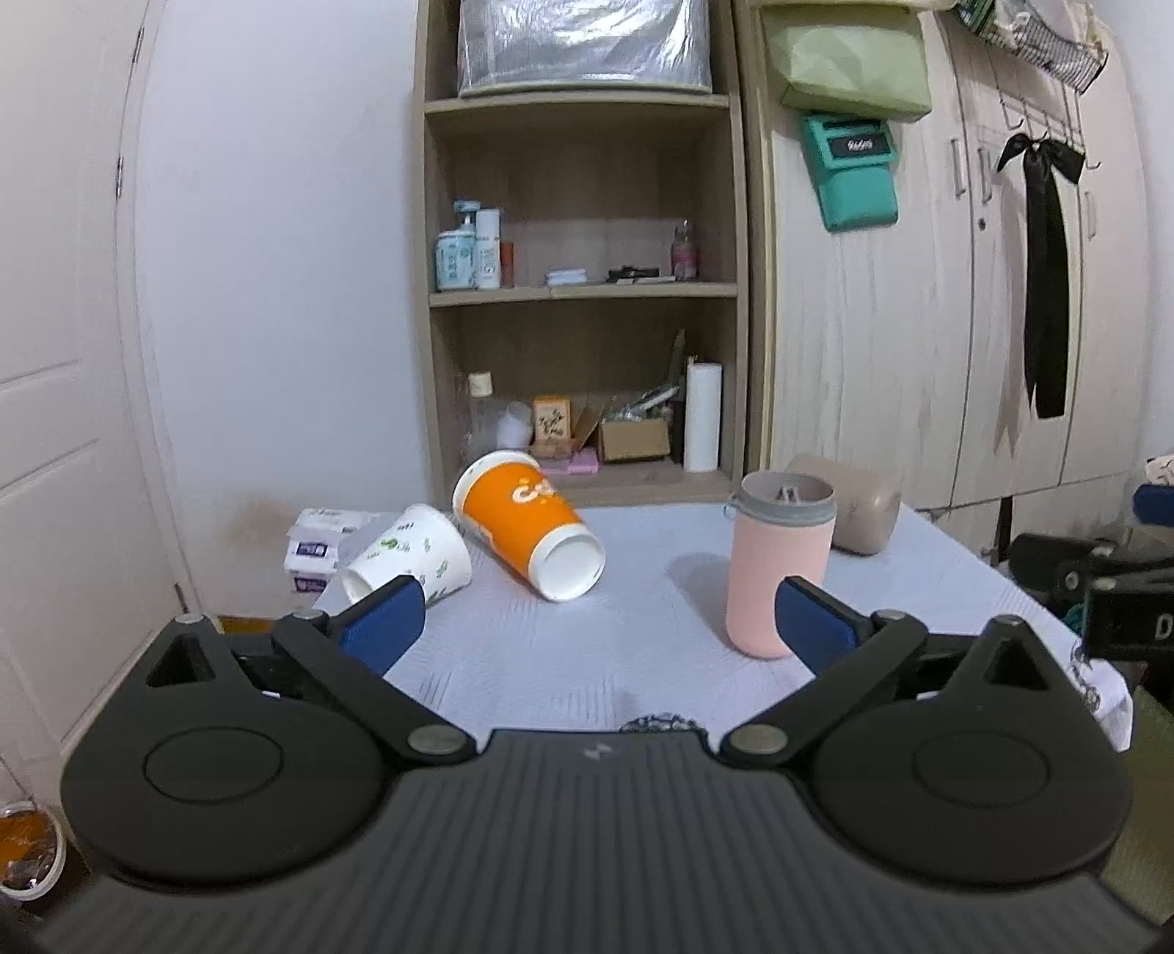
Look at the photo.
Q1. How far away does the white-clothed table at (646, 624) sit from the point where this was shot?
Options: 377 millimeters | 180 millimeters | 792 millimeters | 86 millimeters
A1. 377 millimeters

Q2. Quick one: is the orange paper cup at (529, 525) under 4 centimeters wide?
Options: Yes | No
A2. No

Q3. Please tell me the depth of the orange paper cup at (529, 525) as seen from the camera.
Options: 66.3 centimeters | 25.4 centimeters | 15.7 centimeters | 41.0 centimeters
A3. 41.0 centimeters

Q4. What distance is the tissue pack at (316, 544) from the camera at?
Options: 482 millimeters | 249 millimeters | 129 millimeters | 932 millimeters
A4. 932 millimeters

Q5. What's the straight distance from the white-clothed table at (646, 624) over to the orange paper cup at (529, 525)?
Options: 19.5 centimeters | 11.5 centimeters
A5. 11.5 centimeters

